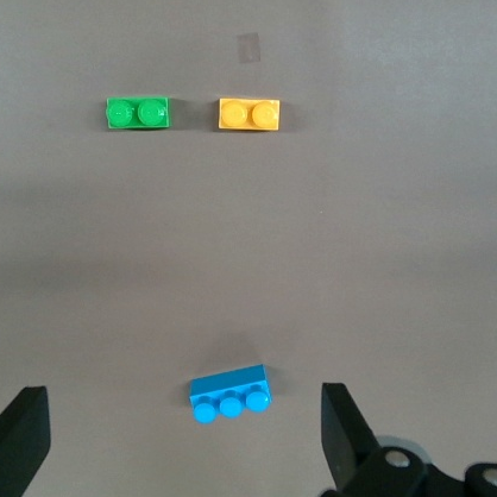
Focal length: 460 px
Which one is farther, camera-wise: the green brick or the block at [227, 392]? The block.
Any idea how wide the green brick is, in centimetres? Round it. 3 cm.
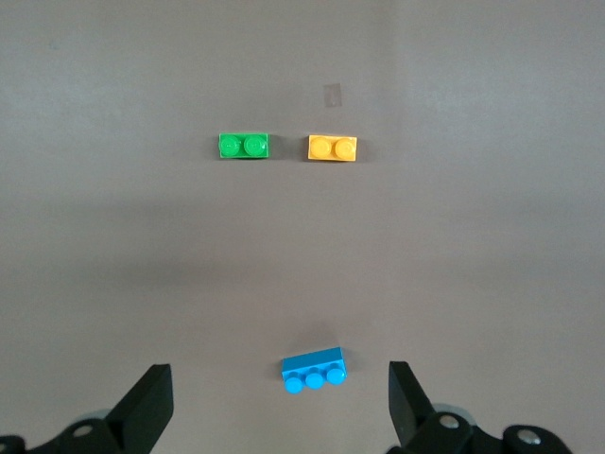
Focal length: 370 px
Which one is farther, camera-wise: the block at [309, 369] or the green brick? The block.
